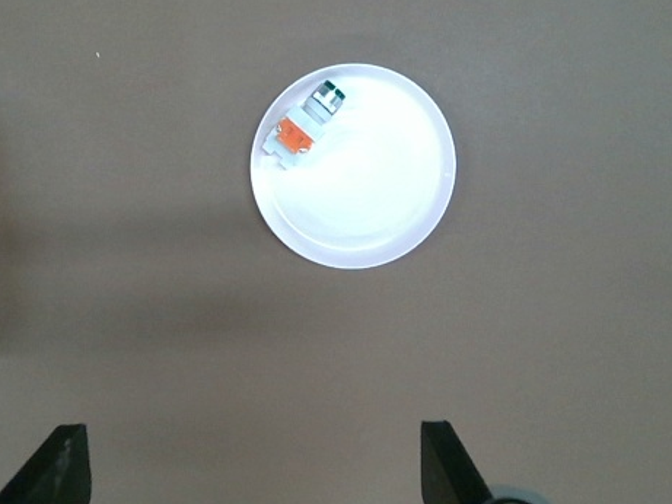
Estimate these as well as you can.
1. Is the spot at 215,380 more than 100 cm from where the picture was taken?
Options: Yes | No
No
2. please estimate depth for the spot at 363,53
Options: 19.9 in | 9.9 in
19.9 in
